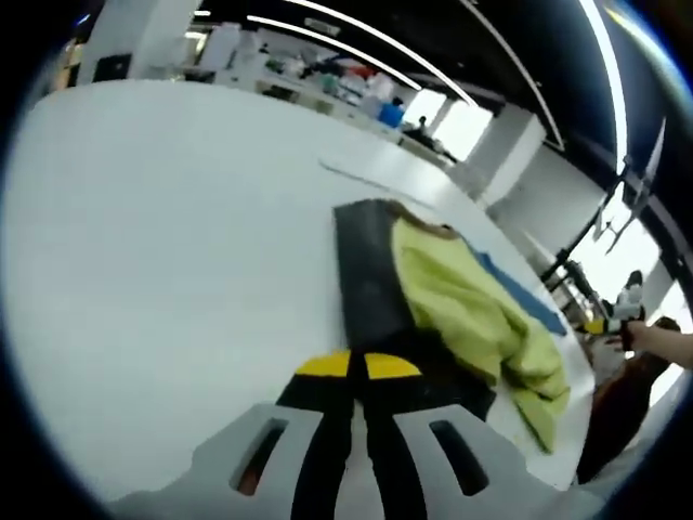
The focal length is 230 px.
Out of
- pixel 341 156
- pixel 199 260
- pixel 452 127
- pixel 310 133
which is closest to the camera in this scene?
pixel 199 260

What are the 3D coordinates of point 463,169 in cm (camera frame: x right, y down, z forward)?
(129.4, -101.7, 239.3)

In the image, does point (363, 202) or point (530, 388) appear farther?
point (363, 202)

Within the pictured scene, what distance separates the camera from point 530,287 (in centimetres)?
44.6

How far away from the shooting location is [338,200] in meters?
0.278

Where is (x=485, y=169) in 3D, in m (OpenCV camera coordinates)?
(2.297, -1.504, 3.392)

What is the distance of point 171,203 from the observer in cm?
14.1

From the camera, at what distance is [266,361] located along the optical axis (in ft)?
0.335

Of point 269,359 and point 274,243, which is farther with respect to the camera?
point 274,243

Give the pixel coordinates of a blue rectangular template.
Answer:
(520,298)

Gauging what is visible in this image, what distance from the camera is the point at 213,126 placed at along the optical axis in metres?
0.300

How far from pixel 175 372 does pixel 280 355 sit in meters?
0.057

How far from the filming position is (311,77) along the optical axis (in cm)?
426.4

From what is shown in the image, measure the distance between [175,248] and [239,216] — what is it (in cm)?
6.5

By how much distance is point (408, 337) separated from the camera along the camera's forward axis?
0.446ft

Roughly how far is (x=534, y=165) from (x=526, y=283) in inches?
179.70

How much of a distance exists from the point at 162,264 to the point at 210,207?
0.073 metres

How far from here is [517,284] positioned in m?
0.387
